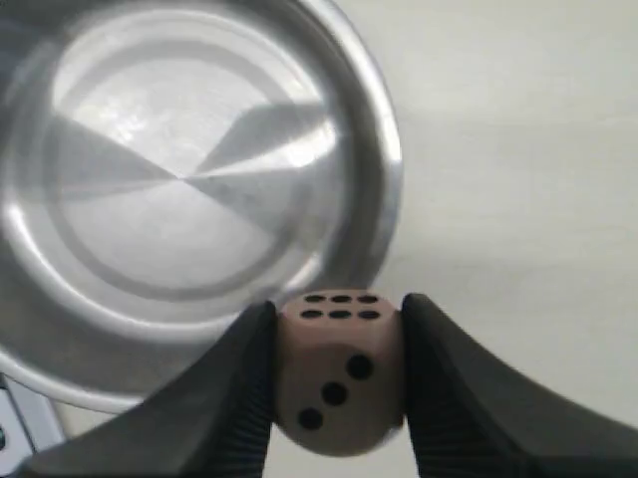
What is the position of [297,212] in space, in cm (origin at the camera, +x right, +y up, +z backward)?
(-0.9, 0.3, -22.4)

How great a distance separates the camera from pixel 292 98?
0.699ft

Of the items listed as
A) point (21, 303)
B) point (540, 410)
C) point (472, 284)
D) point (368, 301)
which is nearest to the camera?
point (540, 410)

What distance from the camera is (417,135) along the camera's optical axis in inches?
8.79

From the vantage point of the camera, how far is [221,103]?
21.5 cm

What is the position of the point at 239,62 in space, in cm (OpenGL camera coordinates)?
(-3.3, 6.7, -21.0)

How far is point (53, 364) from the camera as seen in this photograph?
0.197 meters

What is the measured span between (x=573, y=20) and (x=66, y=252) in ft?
0.810

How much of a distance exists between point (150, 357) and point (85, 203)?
0.074 m

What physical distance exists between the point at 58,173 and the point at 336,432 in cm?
17.5

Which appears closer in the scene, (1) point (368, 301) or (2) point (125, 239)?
(1) point (368, 301)

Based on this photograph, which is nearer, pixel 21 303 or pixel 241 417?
pixel 241 417

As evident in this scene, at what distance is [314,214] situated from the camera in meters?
0.222

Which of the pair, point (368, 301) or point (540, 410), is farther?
point (368, 301)

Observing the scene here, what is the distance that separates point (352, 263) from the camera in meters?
0.201

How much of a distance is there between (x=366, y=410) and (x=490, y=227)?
0.508ft

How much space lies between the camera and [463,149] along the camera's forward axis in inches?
8.88

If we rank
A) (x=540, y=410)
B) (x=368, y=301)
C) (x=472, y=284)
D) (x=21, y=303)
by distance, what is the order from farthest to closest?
(x=472, y=284)
(x=21, y=303)
(x=368, y=301)
(x=540, y=410)

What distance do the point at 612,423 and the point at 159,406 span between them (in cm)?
6.1

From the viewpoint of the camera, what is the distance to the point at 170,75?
0.694 ft

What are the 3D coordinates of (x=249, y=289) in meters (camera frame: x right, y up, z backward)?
(-0.032, -0.033, -0.229)

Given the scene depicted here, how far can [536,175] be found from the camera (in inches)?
9.05

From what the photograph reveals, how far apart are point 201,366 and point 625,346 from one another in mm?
242
